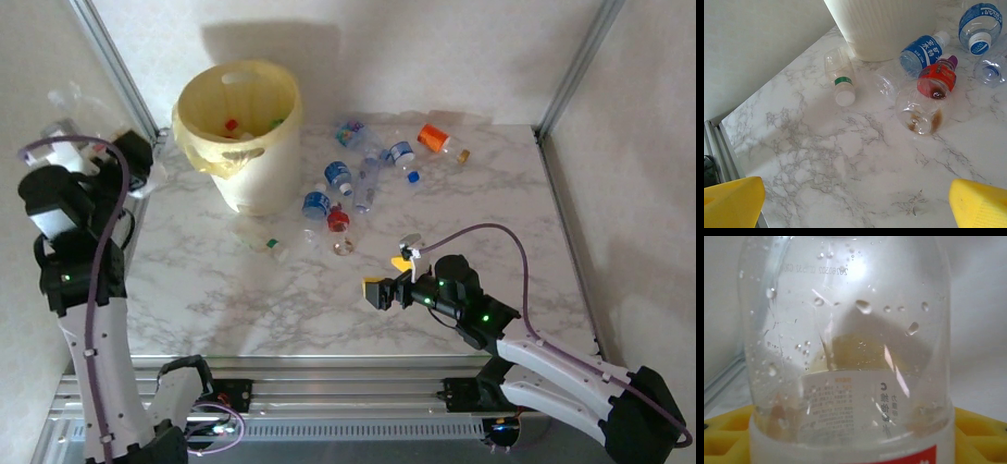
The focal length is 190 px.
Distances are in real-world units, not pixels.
**Question:** How far are the point at <737, 360> and the point at <716, 341> from each other?
**Answer:** Looks like 15.7 cm.

**Question:** How far are the point at <881, 268> and the point at <719, 293> from each other?
**Answer:** Looks like 34.5 cm.

**Question:** How far are the point at <954, 340> and the point at <731, 394> from each other?
**Answer:** Looks like 67.4 cm.

**Question:** Need depth of the point at <964, 287> from the camera.
**Answer:** 48.6 cm or so.

**Question:** The point at <737, 360> vs the point at <719, 293>, which is nearer the lens?
**Answer:** I'd say the point at <719, 293>.

**Question:** What is the distance between the camera and the point at <731, 394>?
**Answer:** About 51.4 cm from the camera.

**Question:** What distance is the point at <716, 341> from the camera at?
**Answer:** Somewhere near 47.2 cm.

**Question:** Which object lies further away from the lens, the point at <954, 340> or the point at <881, 268>?
**Answer:** The farther one is the point at <954, 340>.

